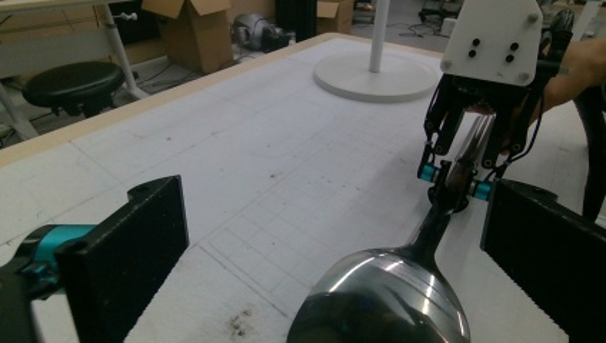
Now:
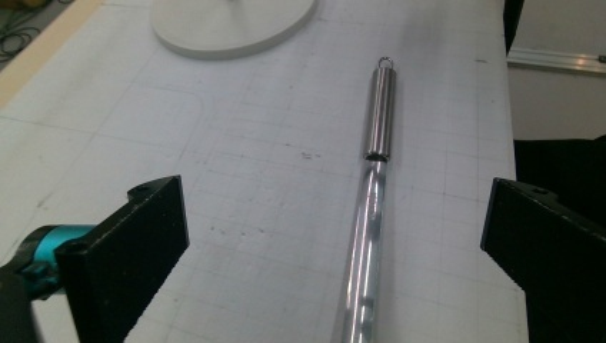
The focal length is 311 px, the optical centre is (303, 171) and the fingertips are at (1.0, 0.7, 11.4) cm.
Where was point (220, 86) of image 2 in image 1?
[350, 112]
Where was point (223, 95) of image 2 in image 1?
[350, 116]
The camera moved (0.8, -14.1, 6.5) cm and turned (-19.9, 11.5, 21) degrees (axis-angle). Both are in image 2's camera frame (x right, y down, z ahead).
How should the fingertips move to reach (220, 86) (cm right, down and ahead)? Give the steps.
In image 1: (350, 112)
Lens distortion: small
Without the rotation = (350, 112) rotated by (19.9, -11.5, -21) degrees = (241, -14)
Disparity in y = -14 - 86 = -100 px
Pixels from centre = -14 - 171 = -185 px
Depth = (focal length * move down - pixels from centre * move ahead) / disparity = (311 * (-14.1) - (-185) * 6.5) / (-100) = (-4385.1 - (-1202.5)) / (-100) = -3182.6 / (-100) = 31.8 cm
Right of the camera = (x - centre x) * depth / focal length = (220 - 303) * 31.8 / 311 = -8.5 cm
Down from the camera = (y - centre y) * depth / focal length = (86 - 171) * 31.8 / 311 = -8.7 cm
From the fingertips = (right, down, depth) - fingertips = (-8.5, -8.7, 31.8) - (1.0, 0.7, 11.4) = (-9.5, -9.4, 20.4) cm
Between the fingers? no
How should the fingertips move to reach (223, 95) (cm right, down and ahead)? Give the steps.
In image 1: (350, 116)
Lens distortion: small
Without the rotation = (350, 116) rotated by (19.9, -11.5, -21) degrees = (242, -9)
Disparity in y = -9 - 95 = -104 px
Pixels from centre = -9 - 171 = -180 px
Depth = (focal length * move down - pixels from centre * move ahead) / disparity = (311 * (-14.1) - (-180) * 6.5) / (-104) = (-4385.1 - (-1170)) / (-104) = -3215.1 / (-104) = 30.9 cm
Right of the camera = (x - centre x) * depth / focal length = (223 - 303) * 30.9 / 311 = -7.9 cm
Down from the camera = (y - centre y) * depth / focal length = (95 - 171) * 30.9 / 311 = -7.6 cm
From the fingertips = (right, down, depth) - fingertips = (-7.9, -7.6, 30.9) - (1.0, 0.7, 11.4) = (-8.9, -8.3, 19.5) cm
Between the fingers? no
